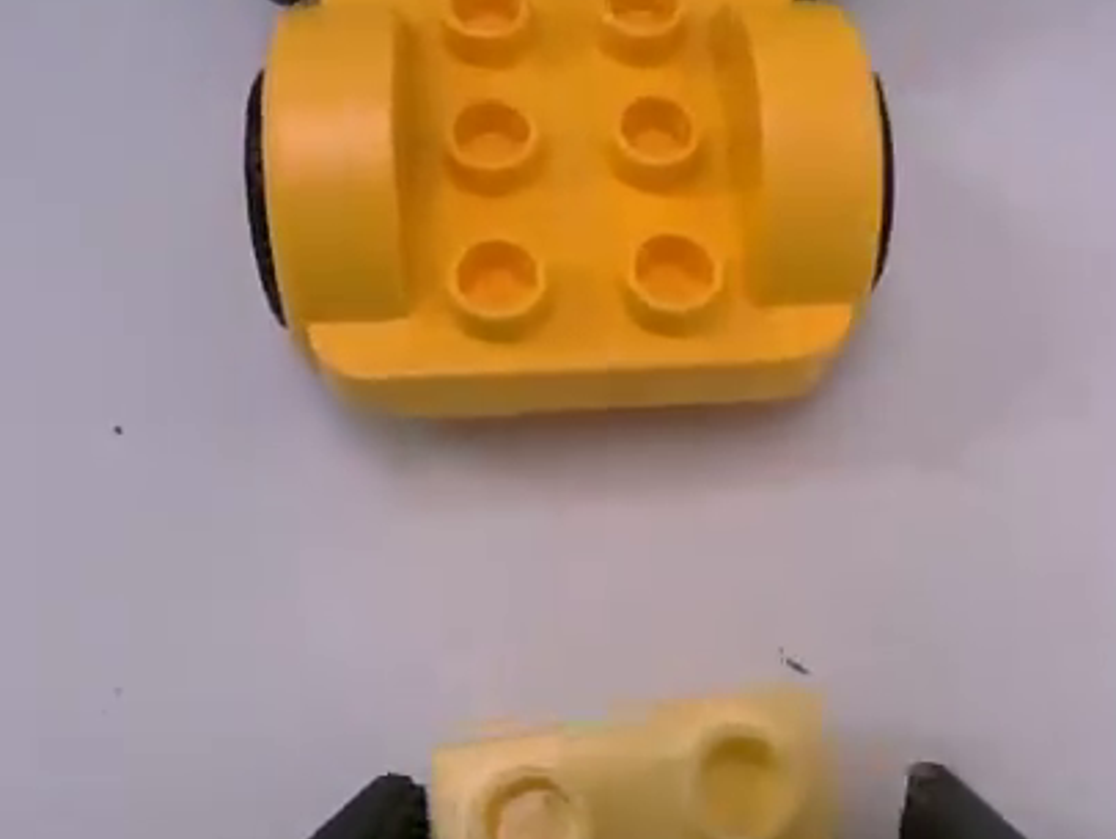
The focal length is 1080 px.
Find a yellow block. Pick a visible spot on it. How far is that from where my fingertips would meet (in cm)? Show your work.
Where the fingertips would meet: at (662, 831), depth ≈ 9.5 cm
Yellow block: at (575, 160), depth ≈ 10.7 cm
Ahead = object depth - fingertip depth = 10.7 - 9.5 = 1.2 cm
Right of the fingertips ≈ -0.9 cm
Down from the fingertips ≈ -6.2 cm
Distance = √(ahead² + right² + down²) = √(1.2² + (-0.9)² + (-6.2)²) = 6.4 cm
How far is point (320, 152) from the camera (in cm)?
9.4
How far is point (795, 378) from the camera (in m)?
0.11
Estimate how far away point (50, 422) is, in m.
0.12
